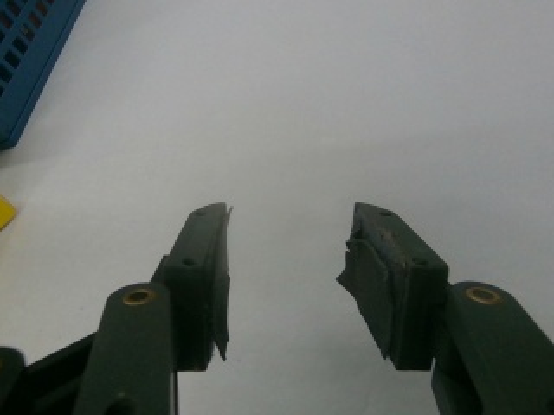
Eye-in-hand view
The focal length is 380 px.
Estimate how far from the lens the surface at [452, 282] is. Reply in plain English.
Seen from the camera, the surface at [452, 282] lies at a depth of 138 millimeters.
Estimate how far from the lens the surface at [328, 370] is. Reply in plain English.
Seen from the camera, the surface at [328, 370] lies at a depth of 135 millimeters.
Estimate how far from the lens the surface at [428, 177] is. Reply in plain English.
Seen from the camera, the surface at [428, 177] lies at a depth of 161 millimeters.
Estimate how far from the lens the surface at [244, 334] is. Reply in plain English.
Seen from the camera, the surface at [244, 334] lies at a depth of 150 millimeters.
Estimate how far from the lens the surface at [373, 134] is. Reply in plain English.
Seen from the camera, the surface at [373, 134] lies at a depth of 180 millimeters.
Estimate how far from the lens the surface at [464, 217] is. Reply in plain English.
Seen from the camera, the surface at [464, 217] lies at a depth of 148 millimeters.
